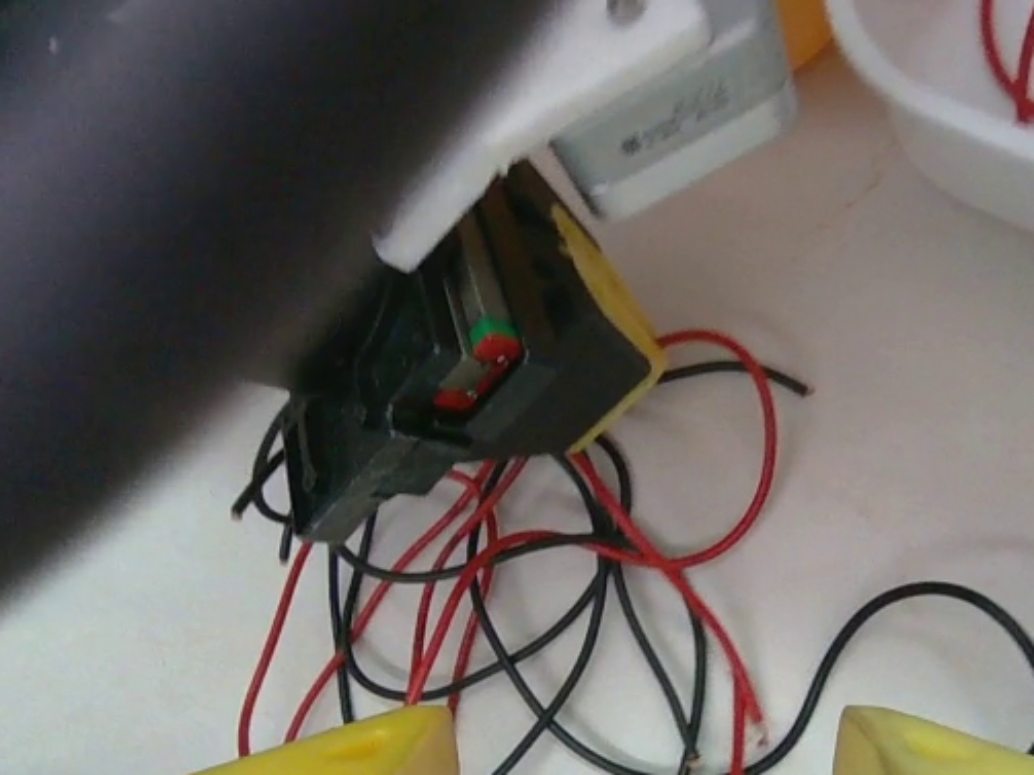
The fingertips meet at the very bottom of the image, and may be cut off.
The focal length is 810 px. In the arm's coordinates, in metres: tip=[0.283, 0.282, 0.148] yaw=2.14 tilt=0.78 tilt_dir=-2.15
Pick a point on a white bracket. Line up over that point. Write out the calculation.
White bracket: pixel (601, 50)
Going straight down, the gripper lands at: (833, 694)
Gap right in the picture ≈ -0.008 m
Gap up in the picture ≈ 0.099 m
Picture right, in the arm's axes = (cos(yaw), sin(yaw)) = (cos(2.14), sin(2.14)) = (-0.539, 0.842)
Picture up, in the arm's axes = (-sin(yaw), cos(yaw)) = (-0.842, -0.539)
Move = gap right × picture right + gap up × picture up = -0.008 × (-0.539, 0.842) + 0.099 × (-0.842, -0.539) = (-0.079, -0.060) m
Goal = tip + move = (0.283, 0.282) + (-0.079, -0.060) = (0.204, 0.222) m
Distance to move = √((-0.079)² + (-0.060)²) = 0.099 m
Lined up before moving (within 0.02 m)? 0.099 ≥ 0.02, so no
